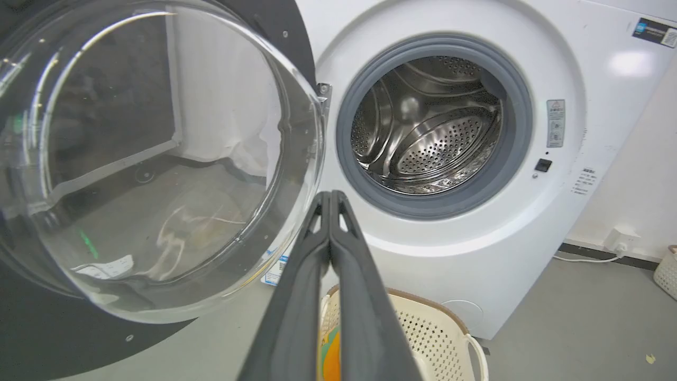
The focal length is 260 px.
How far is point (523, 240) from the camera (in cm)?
48.6
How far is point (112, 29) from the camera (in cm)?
17.6
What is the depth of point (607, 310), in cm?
78.6
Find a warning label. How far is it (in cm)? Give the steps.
Location: (556, 103)
Endpoints: (555, 147), (556, 99)
Apparent span = sqrt((556 - 555)^2 + (147 - 99)^2) = 48 px
Physical span: about 7.9 cm
Depth = focal length * physical span / apparent span = 260 * 7.9 / 48 = 42.8 cm
